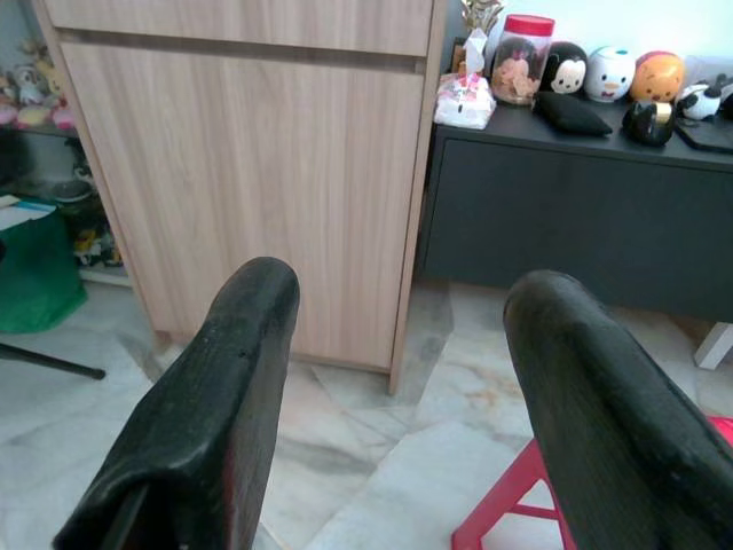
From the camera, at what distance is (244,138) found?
756 mm

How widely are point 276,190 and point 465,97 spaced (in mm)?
384

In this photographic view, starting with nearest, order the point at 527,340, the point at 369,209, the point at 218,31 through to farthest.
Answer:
the point at 527,340 → the point at 218,31 → the point at 369,209

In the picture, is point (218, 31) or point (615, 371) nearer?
point (615, 371)

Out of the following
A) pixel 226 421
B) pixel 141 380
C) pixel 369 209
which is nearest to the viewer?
pixel 226 421

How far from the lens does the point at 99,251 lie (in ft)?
4.397

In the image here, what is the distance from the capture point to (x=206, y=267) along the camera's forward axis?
94.0 centimetres

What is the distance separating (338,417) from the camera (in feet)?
3.365

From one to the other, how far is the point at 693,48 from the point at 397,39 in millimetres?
883

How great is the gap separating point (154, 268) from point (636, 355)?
1.023m

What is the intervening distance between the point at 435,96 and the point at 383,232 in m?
0.240

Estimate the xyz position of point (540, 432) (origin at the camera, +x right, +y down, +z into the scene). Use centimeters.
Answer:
(3.3, 3.1, 9.0)

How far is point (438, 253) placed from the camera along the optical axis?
1027mm

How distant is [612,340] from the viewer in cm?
7.3

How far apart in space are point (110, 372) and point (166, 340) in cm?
14.1

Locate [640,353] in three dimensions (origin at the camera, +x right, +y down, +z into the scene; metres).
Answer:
(0.041, 0.012, 0.069)

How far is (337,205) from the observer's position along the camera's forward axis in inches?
31.71

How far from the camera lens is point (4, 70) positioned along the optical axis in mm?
1239

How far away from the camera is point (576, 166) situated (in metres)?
0.870

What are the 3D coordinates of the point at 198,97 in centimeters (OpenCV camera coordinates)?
(-26.9, -27.3, 72.6)

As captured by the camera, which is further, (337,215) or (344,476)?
(344,476)

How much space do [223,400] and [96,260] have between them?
1494 mm

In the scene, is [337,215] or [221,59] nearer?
[221,59]
